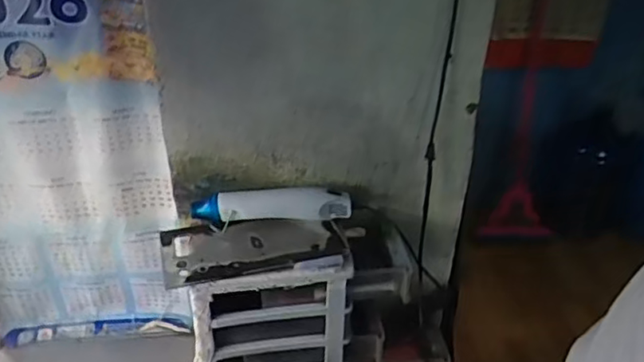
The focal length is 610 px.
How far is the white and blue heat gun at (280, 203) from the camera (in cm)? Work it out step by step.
Endpoints: (190, 208), (351, 201)
Actual size ≈ 22.9 cm
Size in pixels = √((351 - 190)² + (208 - 201)²) = 161 px
Depth = focal length × actual size / size in pixels = 610 × 22.9 / 161 = 86.8 cm
